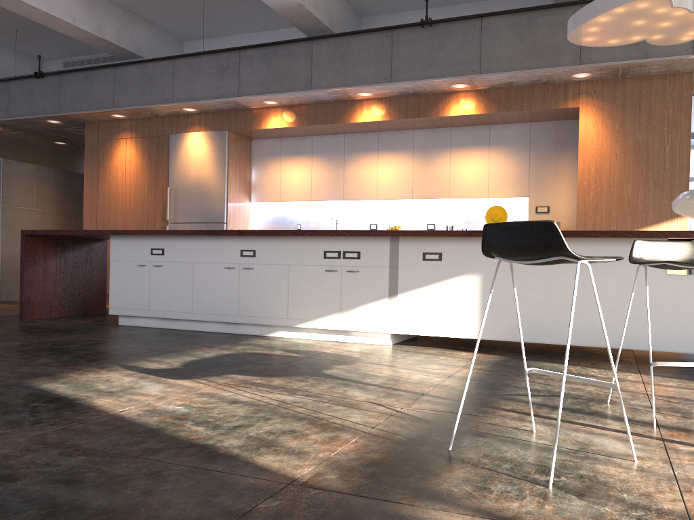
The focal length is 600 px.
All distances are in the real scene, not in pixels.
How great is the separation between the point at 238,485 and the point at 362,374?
192 centimetres

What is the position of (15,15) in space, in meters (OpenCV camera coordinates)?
(-4.86, -3.52, 8.18)

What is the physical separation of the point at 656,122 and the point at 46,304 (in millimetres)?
6820

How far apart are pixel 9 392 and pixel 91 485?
152 cm

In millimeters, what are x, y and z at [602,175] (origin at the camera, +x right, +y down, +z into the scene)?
(2444, -1035, 6371)

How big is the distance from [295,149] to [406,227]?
1.91 m

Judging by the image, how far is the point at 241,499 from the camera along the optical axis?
1.68 metres

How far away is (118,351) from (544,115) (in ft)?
16.8

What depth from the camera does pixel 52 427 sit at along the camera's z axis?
2351 millimetres

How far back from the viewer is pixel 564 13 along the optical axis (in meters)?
6.05

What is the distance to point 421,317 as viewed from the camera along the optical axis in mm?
4911

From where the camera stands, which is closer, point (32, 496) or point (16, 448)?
point (32, 496)

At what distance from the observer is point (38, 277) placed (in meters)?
6.55

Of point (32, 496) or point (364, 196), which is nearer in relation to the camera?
point (32, 496)

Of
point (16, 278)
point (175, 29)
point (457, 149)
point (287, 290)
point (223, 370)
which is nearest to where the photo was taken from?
point (223, 370)

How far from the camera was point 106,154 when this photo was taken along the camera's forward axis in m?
8.85

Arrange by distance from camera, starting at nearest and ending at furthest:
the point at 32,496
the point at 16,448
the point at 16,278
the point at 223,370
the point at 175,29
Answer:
1. the point at 32,496
2. the point at 16,448
3. the point at 223,370
4. the point at 175,29
5. the point at 16,278

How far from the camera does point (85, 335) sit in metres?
5.22

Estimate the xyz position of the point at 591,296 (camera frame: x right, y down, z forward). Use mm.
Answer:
(1619, 176, 4441)

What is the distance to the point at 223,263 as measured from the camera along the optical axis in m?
5.60

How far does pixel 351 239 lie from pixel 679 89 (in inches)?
149

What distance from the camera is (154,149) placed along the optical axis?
853cm

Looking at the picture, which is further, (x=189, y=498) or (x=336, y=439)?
(x=336, y=439)
